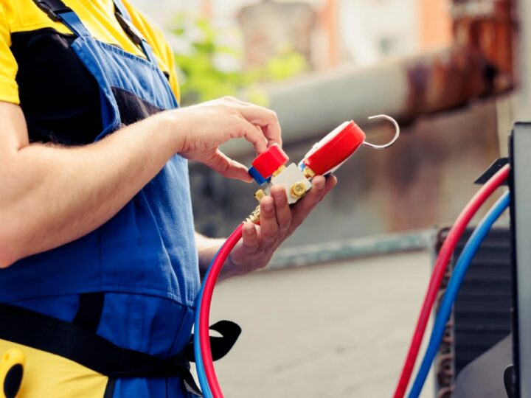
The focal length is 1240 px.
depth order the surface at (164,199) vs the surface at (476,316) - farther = the surface at (476,316)
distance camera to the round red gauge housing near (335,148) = 1.5 m
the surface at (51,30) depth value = 1.4 m
